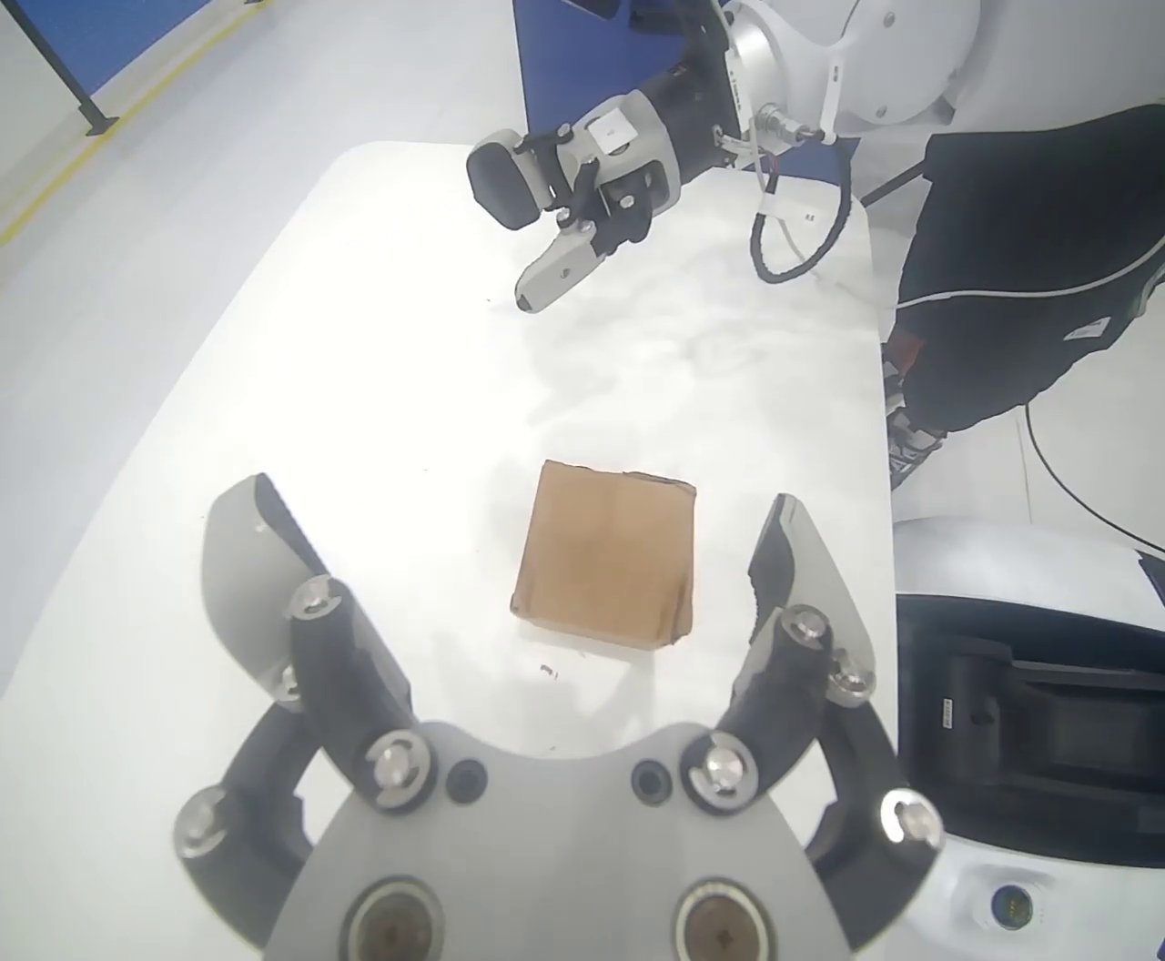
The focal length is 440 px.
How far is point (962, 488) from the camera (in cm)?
97.0
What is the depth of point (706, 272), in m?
0.39
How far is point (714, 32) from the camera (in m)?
0.19
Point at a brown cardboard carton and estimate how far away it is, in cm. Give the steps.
Pixel: (606, 555)
Edges: (595, 638), (631, 472)
Apparent span = √((631 - 595)² + (638 - 472)²) = 170 px
Actual span ≈ 8.3 cm
Distance from the camera = focal length · actual span / apparent span = 440 · 8.3 / 170 = 21.5 cm
